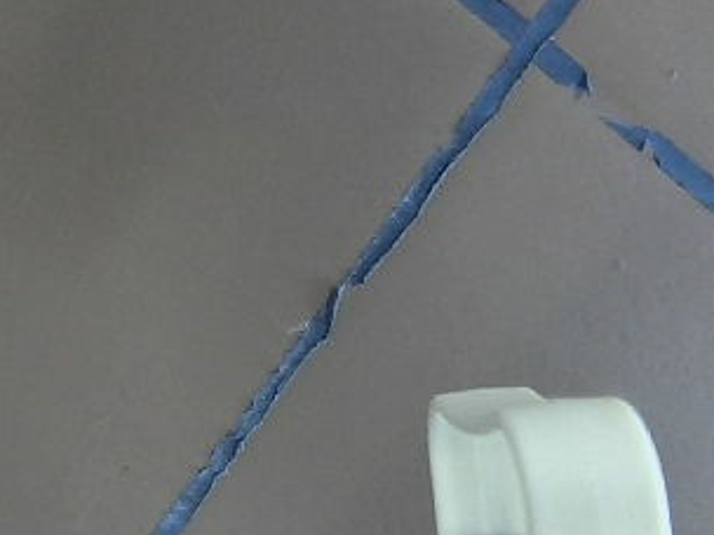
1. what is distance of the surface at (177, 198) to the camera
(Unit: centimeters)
36.5cm
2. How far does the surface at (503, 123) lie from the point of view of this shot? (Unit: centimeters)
39.0cm
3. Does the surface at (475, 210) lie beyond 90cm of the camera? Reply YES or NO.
NO
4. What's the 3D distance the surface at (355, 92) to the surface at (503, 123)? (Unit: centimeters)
5.5cm
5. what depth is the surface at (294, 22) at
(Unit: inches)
14.3in
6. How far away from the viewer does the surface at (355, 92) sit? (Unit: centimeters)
37.4cm
